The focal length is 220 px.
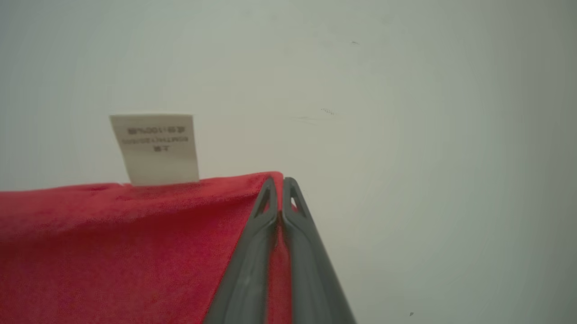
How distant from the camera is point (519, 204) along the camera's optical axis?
0.294 meters

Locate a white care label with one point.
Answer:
[155,149]

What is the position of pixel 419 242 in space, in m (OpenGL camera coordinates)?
(0.177, -0.086, -0.296)

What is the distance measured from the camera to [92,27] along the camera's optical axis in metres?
0.291

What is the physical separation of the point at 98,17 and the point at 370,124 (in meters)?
0.407

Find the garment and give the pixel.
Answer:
(113, 252)

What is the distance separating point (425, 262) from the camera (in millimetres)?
297

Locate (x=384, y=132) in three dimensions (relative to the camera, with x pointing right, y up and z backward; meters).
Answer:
(0.131, 0.065, -0.301)

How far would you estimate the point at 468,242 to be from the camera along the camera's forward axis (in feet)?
0.976

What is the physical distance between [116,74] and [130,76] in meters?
0.021

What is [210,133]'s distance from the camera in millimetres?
278

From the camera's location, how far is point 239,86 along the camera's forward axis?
28.7 cm

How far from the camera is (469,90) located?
289 mm

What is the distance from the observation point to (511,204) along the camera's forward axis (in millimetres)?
295

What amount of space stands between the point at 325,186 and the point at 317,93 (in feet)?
0.418

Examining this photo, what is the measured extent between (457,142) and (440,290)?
20.8 cm
